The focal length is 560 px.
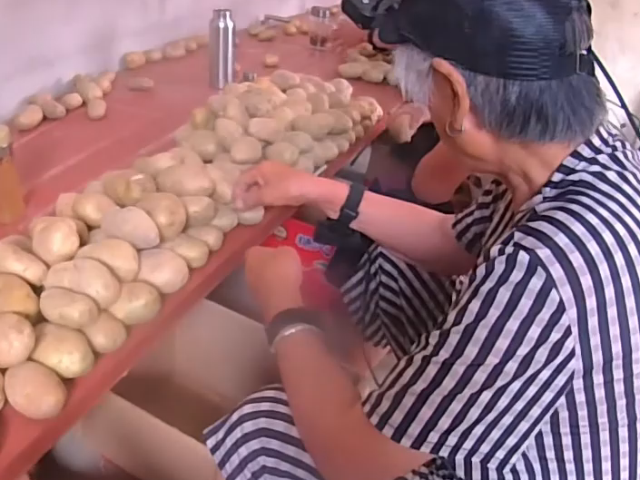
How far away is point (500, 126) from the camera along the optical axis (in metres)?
0.477

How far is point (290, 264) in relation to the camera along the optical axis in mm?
669

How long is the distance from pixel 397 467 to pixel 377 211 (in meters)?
0.400

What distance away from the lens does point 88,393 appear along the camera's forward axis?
591 millimetres

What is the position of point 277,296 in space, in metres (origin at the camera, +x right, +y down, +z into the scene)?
(-0.048, 0.064, 0.632)

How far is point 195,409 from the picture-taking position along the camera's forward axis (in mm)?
1050

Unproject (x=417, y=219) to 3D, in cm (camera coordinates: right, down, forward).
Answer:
(14.7, -3.4, 83.9)

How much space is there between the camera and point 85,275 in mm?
632

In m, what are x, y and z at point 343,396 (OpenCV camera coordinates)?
(0.026, 0.148, 0.529)

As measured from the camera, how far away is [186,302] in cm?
76.0

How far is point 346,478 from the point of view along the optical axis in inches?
20.27

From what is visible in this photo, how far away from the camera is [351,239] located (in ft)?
2.722

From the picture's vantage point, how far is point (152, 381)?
3.535 feet
